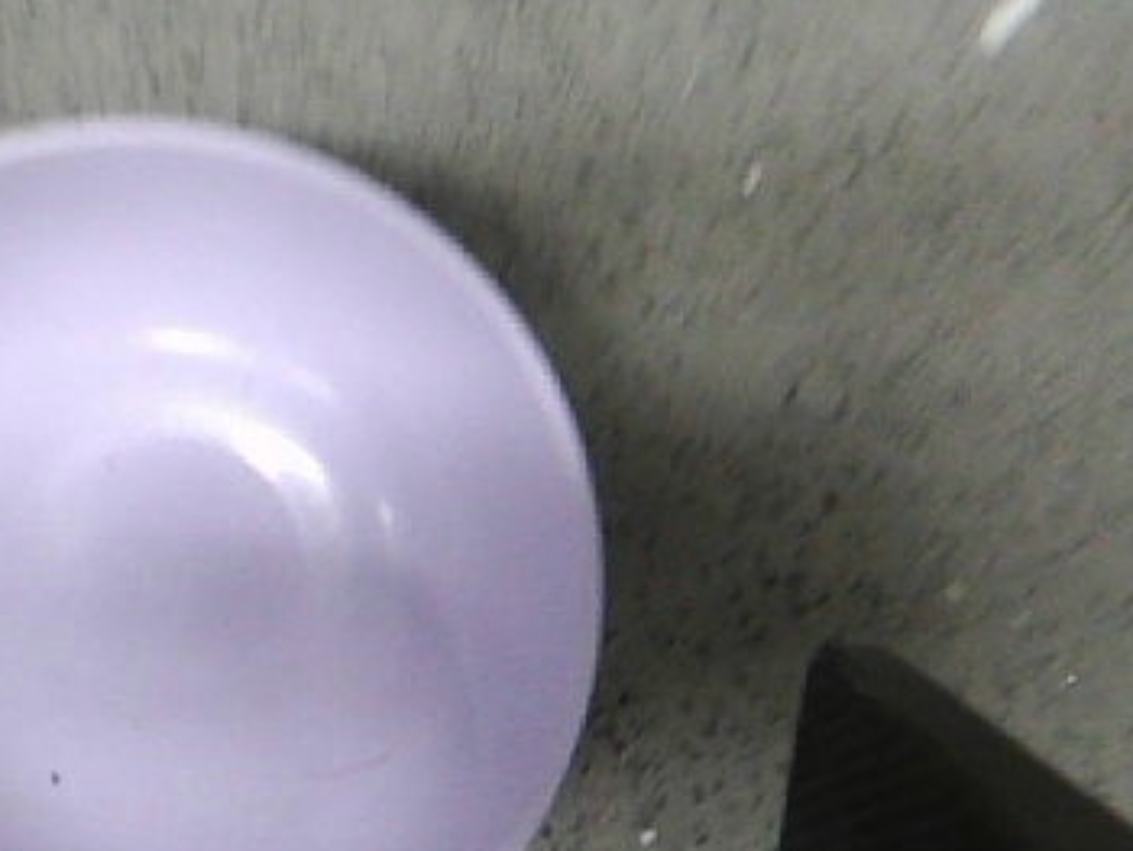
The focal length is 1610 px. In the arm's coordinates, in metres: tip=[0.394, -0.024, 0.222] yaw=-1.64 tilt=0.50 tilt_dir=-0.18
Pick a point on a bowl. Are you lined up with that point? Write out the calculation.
Bowl: pixel (163, 470)
Spot straight below the gripper: (258, 651)
Gap right in the image ≈ -0.017 m
Gap up in the image ≈ 0.029 m
Image right, in the arm's axes = (cos(yaw), sin(yaw)) = (cos(-1.64), sin(-1.64)) = (-0.069, -0.998)
Image up, in the arm's axes = (-sin(yaw), cos(yaw)) = (0.998, -0.069)
Move = gap right × image right + gap up × image up = -0.017 × (-0.069, -0.998) + 0.029 × (0.998, -0.069) = (0.030, 0.015) m
Target = tip + move = (0.394, -0.024) + (0.030, 0.015) = (0.424, -0.009) m
Distance to move = √(0.030² + 0.015²) = 0.034 m
Lined up (within 0.02 m)? 0.034 ≥ 0.02, so no
